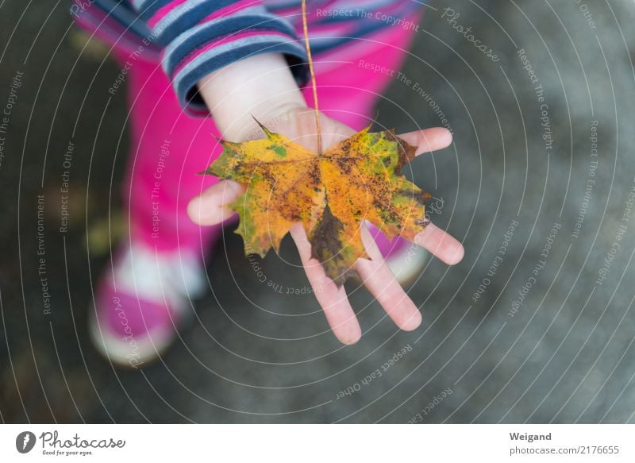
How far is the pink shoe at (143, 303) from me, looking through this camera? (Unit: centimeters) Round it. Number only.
74
